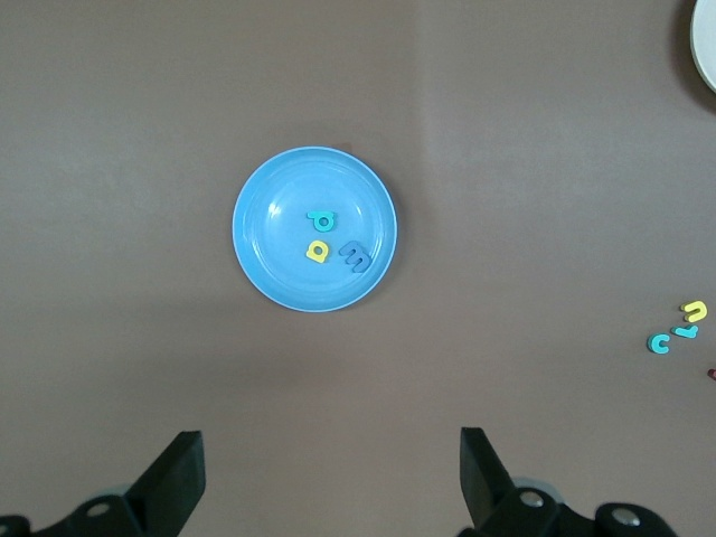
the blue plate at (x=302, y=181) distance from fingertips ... 41 cm
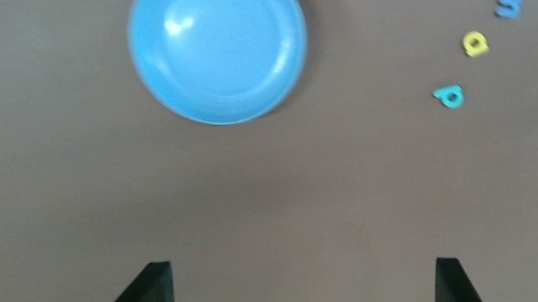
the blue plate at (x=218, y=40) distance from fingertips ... 40 cm
